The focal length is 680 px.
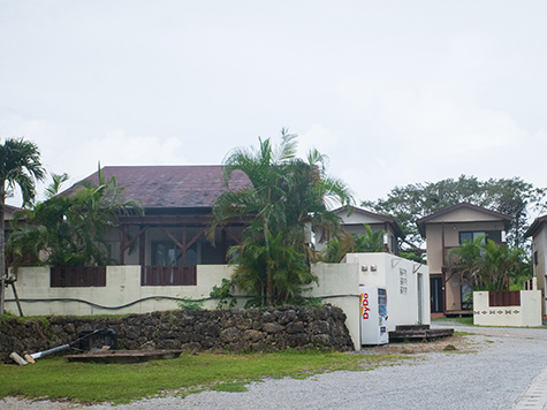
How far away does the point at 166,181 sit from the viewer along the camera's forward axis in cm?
2516

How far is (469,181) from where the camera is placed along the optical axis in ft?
172

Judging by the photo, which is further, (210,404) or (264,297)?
(264,297)

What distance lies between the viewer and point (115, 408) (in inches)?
352

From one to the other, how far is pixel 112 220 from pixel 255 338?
5.85 metres

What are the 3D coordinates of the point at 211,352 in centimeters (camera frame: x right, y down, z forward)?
(-152, 365, 1670)

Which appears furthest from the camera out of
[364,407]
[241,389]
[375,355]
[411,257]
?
[411,257]

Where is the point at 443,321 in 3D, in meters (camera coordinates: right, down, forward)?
(8.67, 5.95, 33.58)

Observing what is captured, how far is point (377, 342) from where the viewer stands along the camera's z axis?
19443 mm

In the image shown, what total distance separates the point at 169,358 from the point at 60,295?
510cm

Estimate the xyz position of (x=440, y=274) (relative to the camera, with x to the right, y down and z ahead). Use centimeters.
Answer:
(1002, 418, 3976)

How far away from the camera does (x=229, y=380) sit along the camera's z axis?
1164 cm

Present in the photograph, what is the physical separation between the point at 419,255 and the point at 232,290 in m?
33.7

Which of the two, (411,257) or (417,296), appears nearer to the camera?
(417,296)

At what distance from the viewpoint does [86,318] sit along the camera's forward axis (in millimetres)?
17416

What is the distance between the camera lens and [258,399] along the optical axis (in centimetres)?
963

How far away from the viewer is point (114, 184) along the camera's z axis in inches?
798

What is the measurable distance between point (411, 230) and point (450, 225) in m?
12.1

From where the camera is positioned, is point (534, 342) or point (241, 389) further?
point (534, 342)

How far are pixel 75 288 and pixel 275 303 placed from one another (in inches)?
218

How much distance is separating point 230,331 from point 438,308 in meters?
25.5

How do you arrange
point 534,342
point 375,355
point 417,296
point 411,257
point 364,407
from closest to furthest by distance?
point 364,407 < point 375,355 < point 534,342 < point 417,296 < point 411,257

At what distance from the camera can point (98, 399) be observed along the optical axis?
377 inches
